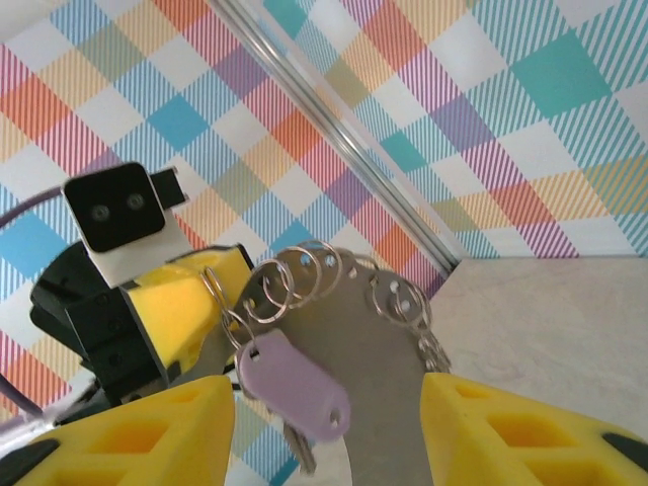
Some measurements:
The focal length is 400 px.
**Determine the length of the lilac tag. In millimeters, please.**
46 millimeters.

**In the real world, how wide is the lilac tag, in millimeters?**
22 millimeters.

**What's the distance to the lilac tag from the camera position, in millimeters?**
137 millimeters.

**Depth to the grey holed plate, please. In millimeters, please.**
148 millimeters.

